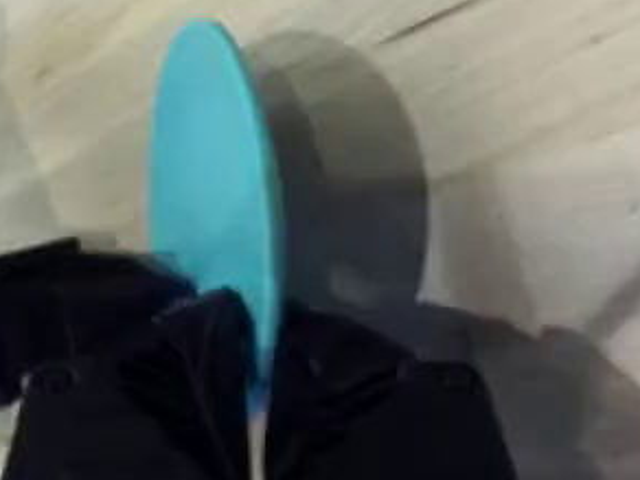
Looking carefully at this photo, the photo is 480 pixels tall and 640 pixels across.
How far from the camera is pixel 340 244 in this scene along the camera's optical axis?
229 millimetres

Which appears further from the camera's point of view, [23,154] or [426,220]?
[23,154]

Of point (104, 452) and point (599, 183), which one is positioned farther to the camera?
point (599, 183)

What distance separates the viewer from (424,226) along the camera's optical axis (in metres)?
0.213

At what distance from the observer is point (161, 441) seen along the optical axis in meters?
0.132

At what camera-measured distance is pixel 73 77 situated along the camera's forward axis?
307mm

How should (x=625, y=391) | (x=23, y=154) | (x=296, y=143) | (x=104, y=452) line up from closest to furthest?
(x=104, y=452), (x=625, y=391), (x=296, y=143), (x=23, y=154)

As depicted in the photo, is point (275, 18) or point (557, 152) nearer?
point (557, 152)

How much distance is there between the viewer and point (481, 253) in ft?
0.669

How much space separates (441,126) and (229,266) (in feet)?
0.218

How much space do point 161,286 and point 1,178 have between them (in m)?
0.145

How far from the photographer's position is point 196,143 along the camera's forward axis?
0.695 feet

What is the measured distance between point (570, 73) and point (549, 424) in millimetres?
82

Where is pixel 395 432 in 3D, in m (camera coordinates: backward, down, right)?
(-0.136, 0.032, 0.012)

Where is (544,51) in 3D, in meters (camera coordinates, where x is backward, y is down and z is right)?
(-0.196, -0.045, 0.053)

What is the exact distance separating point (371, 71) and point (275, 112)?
0.116ft

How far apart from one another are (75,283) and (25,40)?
155 millimetres

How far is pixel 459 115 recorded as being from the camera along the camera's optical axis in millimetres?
208

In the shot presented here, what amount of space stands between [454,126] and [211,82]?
2.47 inches

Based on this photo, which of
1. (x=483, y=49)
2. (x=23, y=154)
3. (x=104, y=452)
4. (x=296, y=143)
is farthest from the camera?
(x=23, y=154)

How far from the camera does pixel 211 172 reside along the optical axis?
0.204 meters

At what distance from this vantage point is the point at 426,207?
0.699ft

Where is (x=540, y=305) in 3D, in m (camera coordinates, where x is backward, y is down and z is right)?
(-0.195, 0.016, 0.052)
